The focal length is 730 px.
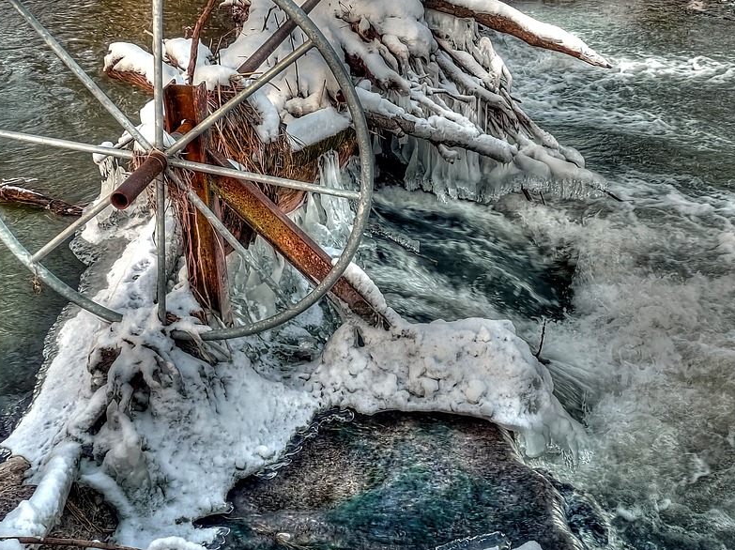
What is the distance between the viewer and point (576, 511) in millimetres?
2972

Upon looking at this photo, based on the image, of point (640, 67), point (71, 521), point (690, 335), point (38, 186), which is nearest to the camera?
point (71, 521)

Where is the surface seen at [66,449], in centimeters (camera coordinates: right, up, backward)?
(-107, -62, -263)

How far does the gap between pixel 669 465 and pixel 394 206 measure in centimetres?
248

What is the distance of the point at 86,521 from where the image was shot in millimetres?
2559

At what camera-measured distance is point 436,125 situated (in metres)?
4.54

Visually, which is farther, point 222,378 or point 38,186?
point 38,186

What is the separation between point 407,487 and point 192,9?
6.00m

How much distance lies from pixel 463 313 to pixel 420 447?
1149 millimetres

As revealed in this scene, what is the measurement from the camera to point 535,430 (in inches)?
124

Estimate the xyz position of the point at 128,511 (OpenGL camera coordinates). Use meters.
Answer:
(-0.87, -0.86, -2.70)

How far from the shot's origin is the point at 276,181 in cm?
230

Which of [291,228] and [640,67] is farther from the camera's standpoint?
[640,67]

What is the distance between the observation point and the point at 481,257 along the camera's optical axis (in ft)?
15.4

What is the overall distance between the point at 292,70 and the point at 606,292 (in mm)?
2307

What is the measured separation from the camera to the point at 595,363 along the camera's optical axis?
154 inches

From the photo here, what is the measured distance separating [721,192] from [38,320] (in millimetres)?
4681

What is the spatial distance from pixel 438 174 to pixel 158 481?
3.00 meters

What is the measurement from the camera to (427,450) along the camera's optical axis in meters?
3.12

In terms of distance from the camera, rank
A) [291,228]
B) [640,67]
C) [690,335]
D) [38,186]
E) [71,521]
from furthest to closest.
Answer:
[640,67], [38,186], [690,335], [291,228], [71,521]

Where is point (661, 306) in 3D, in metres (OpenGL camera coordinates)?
(1.75, -0.19, -4.33)

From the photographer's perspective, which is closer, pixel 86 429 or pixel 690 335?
pixel 86 429

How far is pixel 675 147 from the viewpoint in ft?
19.6
